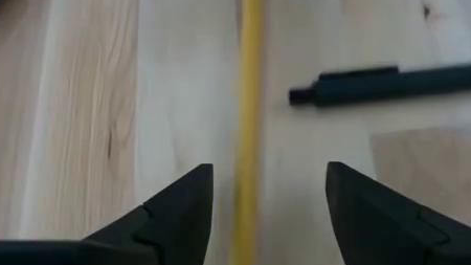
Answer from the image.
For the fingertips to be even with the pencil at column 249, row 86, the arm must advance 33mm.
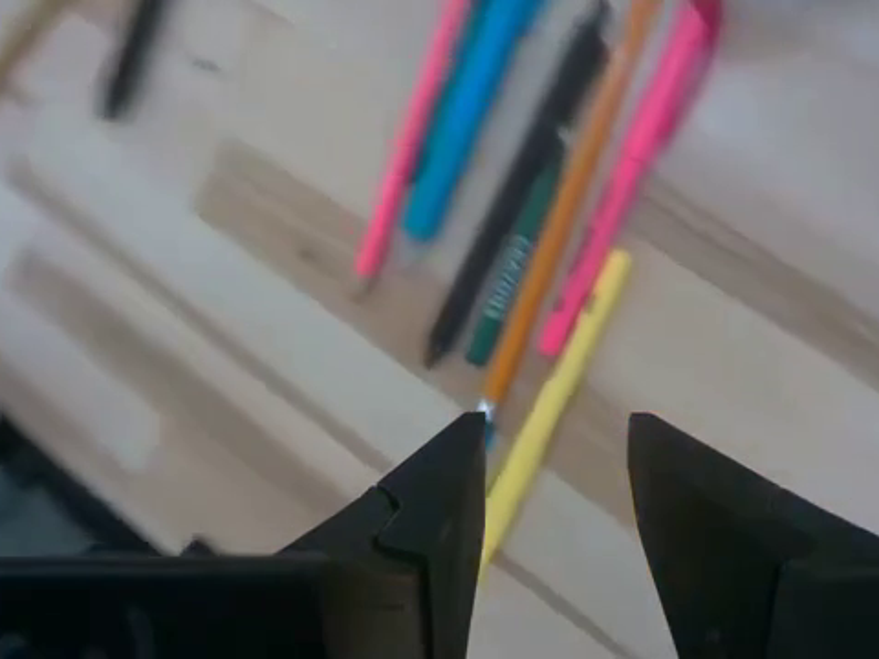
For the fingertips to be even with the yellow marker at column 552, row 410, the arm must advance 101mm.
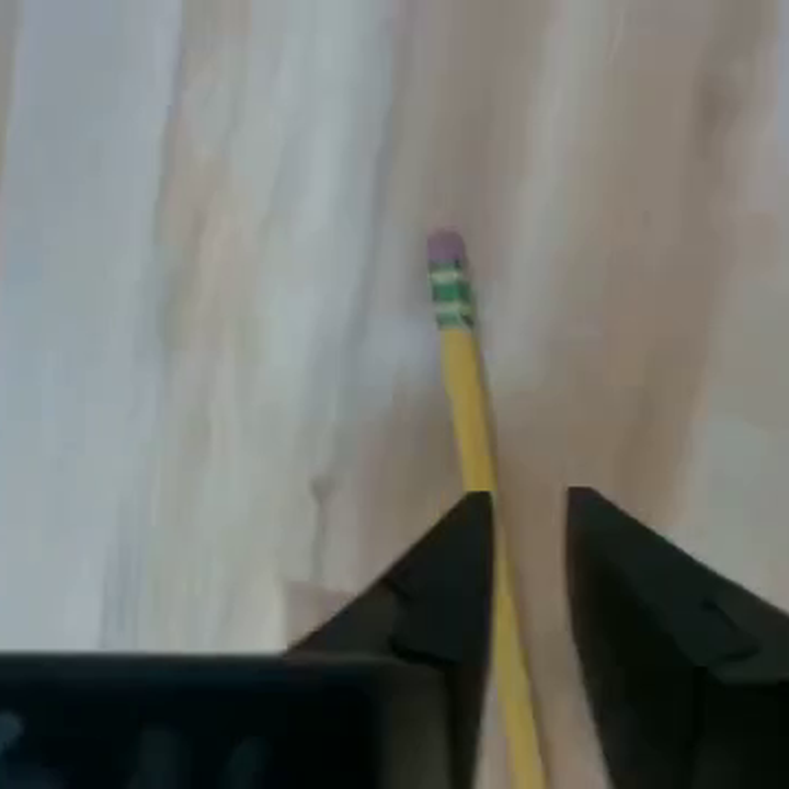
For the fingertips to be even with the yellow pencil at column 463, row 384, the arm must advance 52mm.
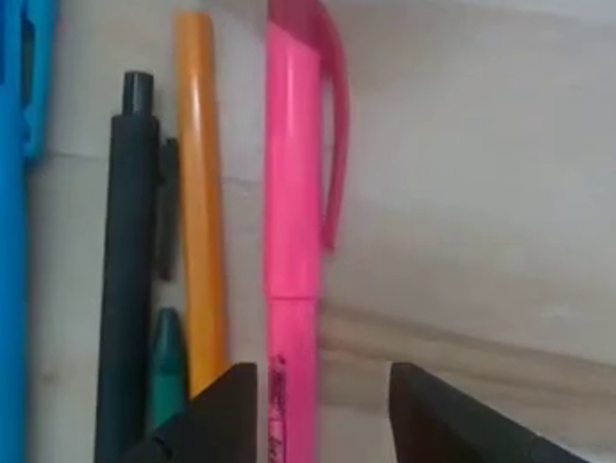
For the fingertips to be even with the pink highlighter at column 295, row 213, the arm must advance 15mm.
